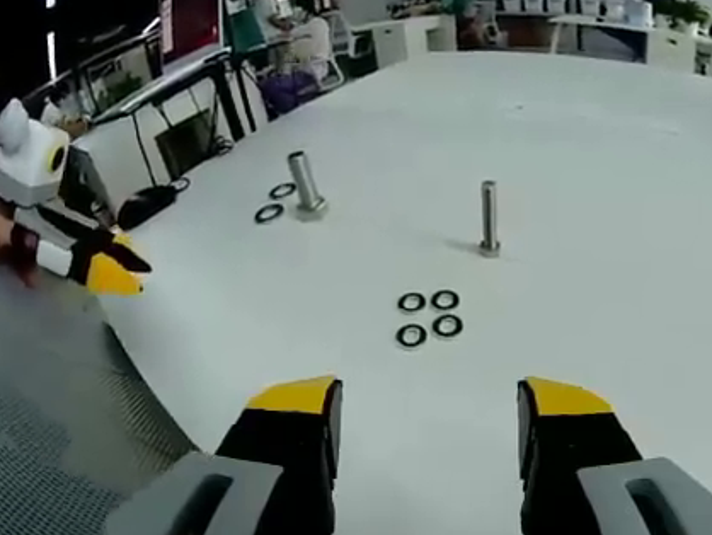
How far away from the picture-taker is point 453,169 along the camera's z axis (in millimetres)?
379

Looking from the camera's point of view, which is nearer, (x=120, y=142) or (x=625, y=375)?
(x=625, y=375)

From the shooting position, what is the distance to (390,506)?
0.490 ft

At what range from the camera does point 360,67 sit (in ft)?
11.471

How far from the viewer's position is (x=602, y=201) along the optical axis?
0.273m

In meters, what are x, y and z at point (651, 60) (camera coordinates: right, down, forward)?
(2.086, -1.462, 1.608)

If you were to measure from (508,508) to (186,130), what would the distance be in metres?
2.408

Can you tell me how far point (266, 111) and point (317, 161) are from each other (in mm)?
2105

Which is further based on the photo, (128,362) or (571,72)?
(571,72)

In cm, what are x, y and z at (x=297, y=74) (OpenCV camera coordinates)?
(-45.5, -132.4, 224.0)

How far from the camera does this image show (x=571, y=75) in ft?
1.954

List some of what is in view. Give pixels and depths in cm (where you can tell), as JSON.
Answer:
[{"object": "small washers", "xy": [448, 326], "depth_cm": 22.5}, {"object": "thin stud", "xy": [489, 217], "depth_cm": 24.3}, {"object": "mesh chair", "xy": [17, 448]}]

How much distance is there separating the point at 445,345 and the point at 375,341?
0.045m

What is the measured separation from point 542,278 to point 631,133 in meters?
0.324

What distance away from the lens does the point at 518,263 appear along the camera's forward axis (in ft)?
0.814

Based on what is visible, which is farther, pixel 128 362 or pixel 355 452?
pixel 128 362

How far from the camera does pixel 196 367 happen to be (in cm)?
25.0

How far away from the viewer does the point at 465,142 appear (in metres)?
0.426
